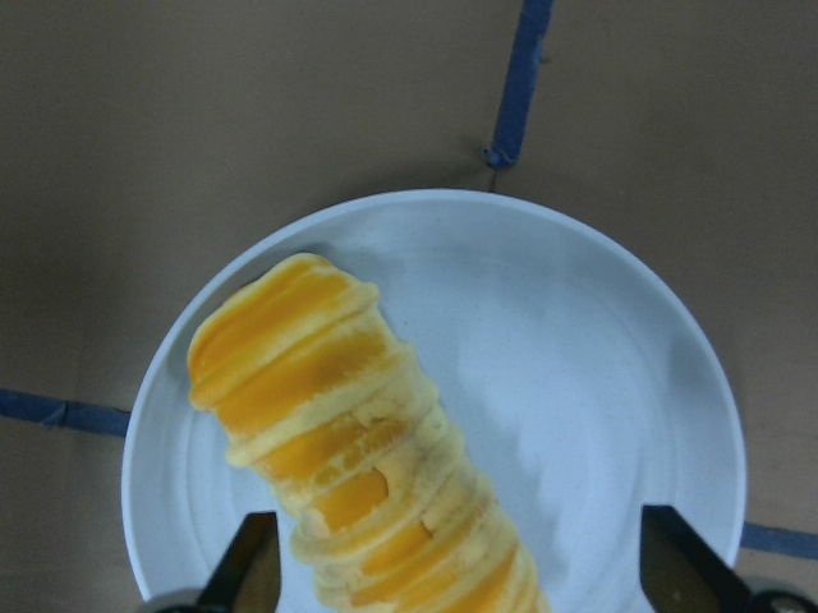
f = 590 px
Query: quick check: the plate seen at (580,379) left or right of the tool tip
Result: right
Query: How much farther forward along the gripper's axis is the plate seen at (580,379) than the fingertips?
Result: 5.9 centimetres
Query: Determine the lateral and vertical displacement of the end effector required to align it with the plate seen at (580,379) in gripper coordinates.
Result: 4.9 centimetres to the right; 2.5 centimetres up
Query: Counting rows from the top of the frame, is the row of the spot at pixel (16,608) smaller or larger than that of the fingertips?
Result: larger
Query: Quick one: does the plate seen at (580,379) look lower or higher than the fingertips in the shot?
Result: higher
